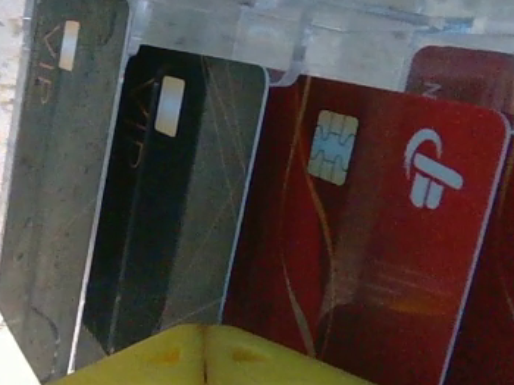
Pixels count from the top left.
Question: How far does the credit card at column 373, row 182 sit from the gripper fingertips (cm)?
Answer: 3.9 cm

